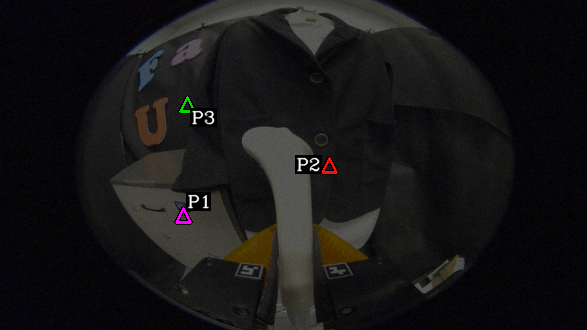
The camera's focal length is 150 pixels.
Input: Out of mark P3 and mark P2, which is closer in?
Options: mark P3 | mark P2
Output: mark P2
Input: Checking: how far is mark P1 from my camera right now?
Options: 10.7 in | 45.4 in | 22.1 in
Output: 10.7 in
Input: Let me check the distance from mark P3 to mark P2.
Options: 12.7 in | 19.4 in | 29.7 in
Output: 29.7 in
